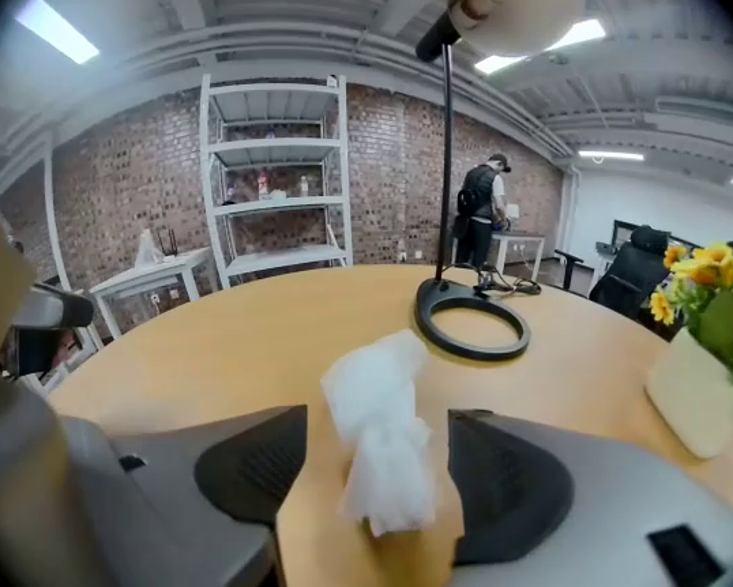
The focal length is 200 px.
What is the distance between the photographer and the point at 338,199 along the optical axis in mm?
1426

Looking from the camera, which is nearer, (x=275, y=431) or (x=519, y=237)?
(x=275, y=431)

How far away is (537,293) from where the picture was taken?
12.93 inches

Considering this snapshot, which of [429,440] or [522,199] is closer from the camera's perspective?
[429,440]

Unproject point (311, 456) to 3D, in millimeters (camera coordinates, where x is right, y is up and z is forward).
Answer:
(-36, -103, 105)

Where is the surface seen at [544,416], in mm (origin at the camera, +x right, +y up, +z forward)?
(136, -93, 109)

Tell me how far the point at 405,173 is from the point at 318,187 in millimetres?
995

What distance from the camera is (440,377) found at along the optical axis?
0.542 feet

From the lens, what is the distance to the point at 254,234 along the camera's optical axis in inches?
70.43

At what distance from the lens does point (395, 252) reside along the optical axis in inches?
94.64

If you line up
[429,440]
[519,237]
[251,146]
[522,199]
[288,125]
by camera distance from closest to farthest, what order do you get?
[429,440] → [251,146] → [288,125] → [519,237] → [522,199]

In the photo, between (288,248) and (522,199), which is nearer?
(288,248)

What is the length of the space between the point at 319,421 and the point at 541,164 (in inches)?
201.45

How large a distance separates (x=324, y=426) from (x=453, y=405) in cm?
9.8

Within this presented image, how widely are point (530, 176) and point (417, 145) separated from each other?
255.0cm

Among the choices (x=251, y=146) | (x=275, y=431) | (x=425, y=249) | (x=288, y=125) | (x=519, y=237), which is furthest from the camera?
(x=425, y=249)

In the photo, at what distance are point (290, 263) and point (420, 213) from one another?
1.678 metres

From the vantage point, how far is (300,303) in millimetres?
345

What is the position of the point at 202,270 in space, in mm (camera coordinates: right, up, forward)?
(-1564, 241, 1675)

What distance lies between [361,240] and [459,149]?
1819 millimetres

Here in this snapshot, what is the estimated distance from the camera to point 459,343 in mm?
190

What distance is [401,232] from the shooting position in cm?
234.9

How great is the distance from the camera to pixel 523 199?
9.668 feet
